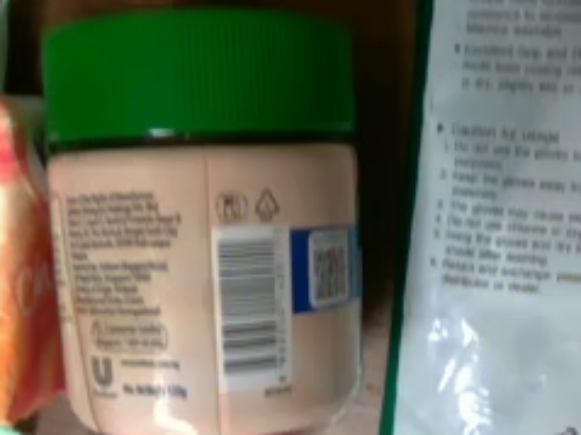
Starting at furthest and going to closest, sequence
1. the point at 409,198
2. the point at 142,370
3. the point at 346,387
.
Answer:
1. the point at 409,198
2. the point at 346,387
3. the point at 142,370

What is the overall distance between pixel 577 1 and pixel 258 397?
0.110 metres

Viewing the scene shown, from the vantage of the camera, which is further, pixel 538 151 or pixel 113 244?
pixel 538 151

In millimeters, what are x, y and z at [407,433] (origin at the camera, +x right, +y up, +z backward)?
(30, -55, -196)

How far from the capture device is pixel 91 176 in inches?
5.99

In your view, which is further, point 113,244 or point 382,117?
point 382,117

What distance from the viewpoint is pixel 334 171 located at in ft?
0.528

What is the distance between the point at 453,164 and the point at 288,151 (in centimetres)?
5.1

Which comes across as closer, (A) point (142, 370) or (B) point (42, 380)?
(A) point (142, 370)

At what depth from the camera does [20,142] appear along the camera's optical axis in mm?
173

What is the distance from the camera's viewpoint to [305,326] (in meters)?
0.157

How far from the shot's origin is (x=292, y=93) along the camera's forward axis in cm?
15.5

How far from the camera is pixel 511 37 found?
18.0cm

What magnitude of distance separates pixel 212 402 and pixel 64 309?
36 millimetres

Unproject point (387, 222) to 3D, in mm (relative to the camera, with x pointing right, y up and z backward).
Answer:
(25, -2, -202)

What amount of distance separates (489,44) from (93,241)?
0.324 ft

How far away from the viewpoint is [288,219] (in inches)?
6.02

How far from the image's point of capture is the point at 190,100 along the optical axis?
0.483ft

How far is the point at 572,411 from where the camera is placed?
0.595 feet

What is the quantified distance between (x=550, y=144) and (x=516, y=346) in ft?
0.157

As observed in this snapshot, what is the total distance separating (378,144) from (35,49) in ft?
0.324

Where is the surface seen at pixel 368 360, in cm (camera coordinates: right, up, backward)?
(2.1, -3.8, -20.6)

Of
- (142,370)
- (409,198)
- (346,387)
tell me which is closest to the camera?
(142,370)
